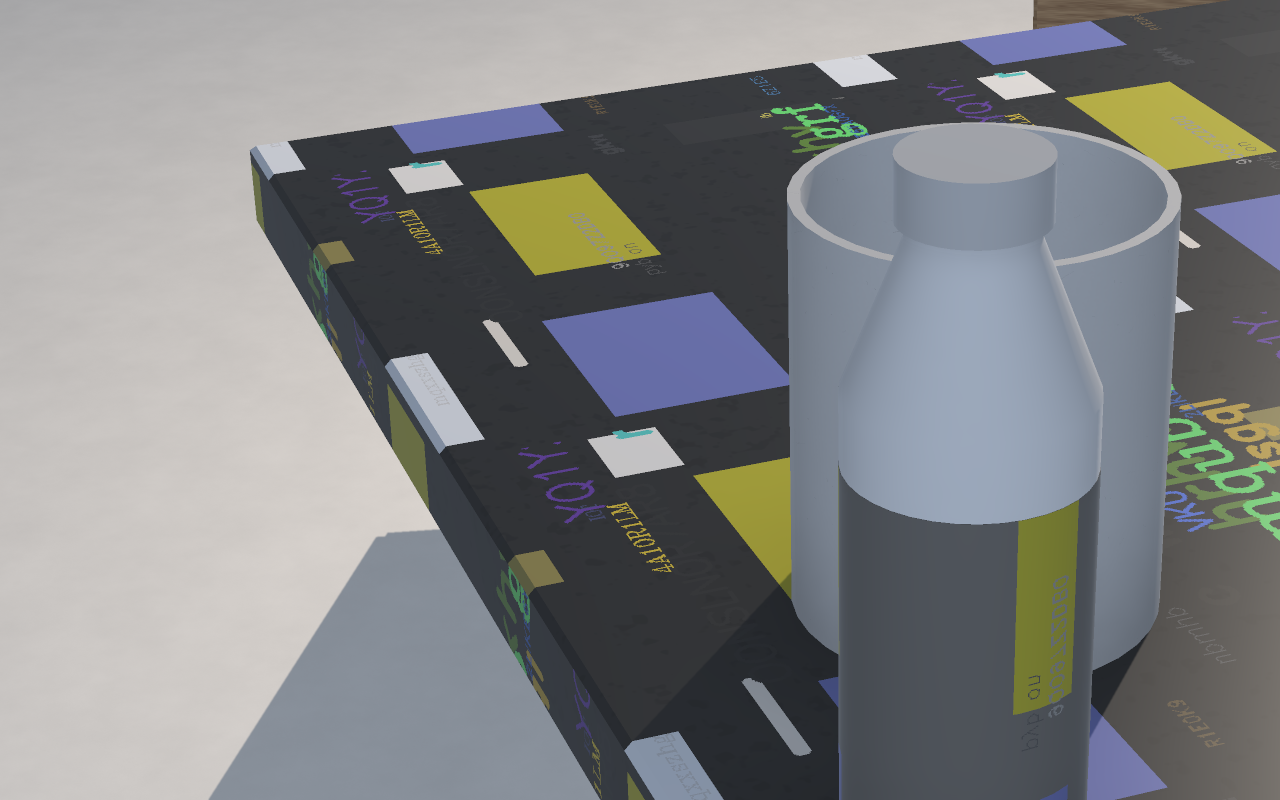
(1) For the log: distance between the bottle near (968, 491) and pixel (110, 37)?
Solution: 2758 mm
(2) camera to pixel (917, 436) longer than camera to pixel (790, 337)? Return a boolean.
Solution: false
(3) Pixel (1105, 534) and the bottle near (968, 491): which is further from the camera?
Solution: pixel (1105, 534)
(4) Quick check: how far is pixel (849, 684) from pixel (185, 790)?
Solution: 1324 mm
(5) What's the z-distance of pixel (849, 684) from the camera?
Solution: 564 mm
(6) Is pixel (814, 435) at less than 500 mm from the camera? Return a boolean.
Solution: false
